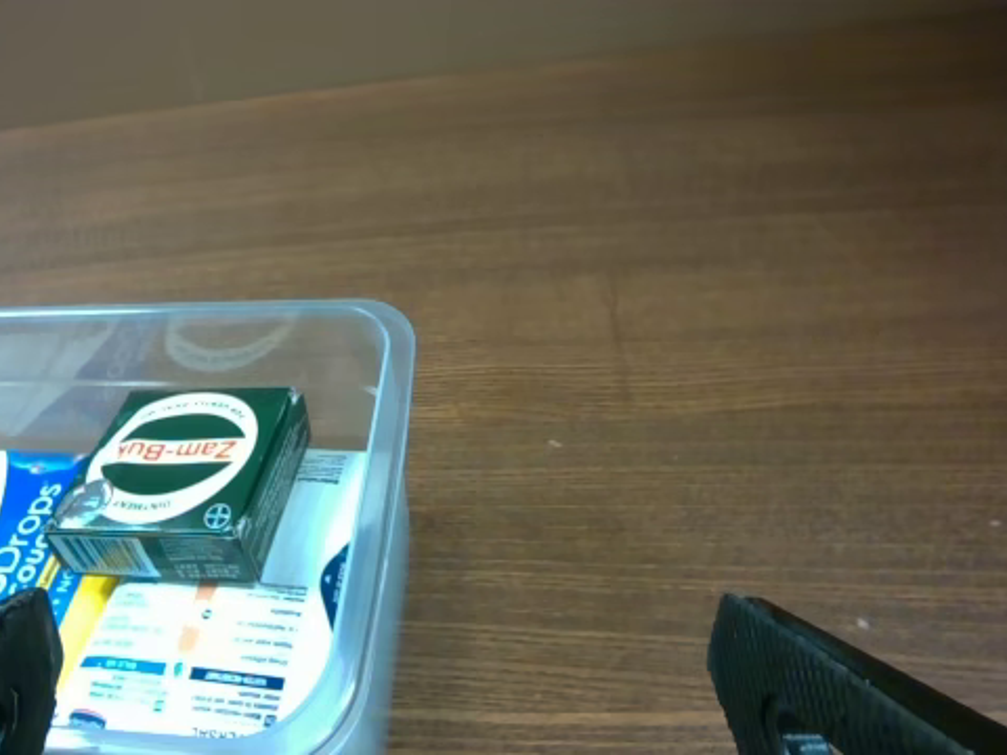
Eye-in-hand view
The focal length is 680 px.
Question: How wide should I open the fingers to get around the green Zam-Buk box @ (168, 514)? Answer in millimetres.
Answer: ~64 millimetres

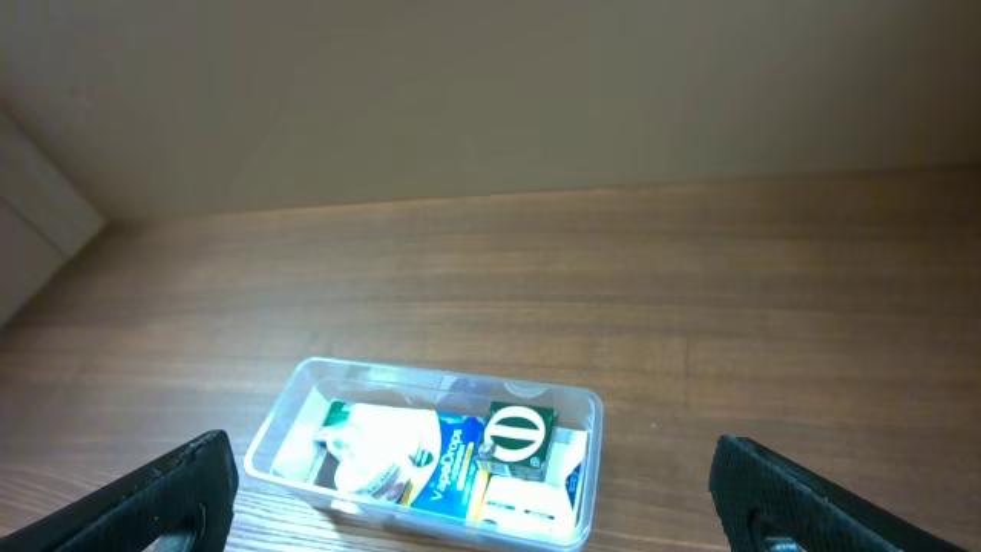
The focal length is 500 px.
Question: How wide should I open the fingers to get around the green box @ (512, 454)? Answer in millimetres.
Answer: ~60 millimetres

